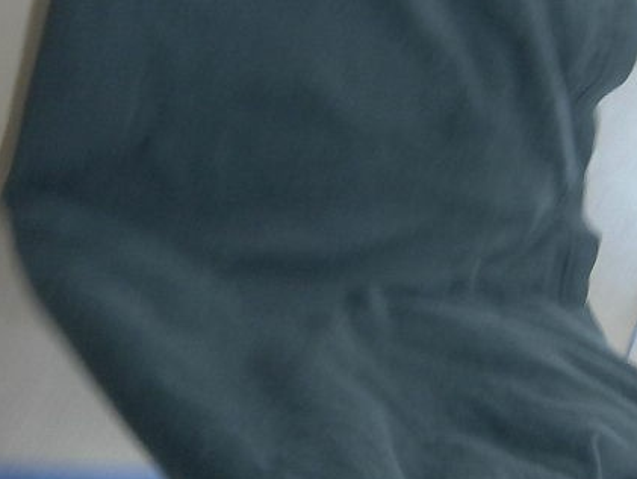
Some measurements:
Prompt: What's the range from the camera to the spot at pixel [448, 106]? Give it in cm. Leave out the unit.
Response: 36.1

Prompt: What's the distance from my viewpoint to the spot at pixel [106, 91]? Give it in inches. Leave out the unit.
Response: 10.0

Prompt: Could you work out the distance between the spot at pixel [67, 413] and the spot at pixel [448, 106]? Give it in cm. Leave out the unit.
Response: 23.0

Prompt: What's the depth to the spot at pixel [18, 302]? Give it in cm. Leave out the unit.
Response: 25.8

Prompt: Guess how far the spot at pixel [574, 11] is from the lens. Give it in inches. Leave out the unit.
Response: 16.3

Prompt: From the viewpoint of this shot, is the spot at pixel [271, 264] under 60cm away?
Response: Yes.

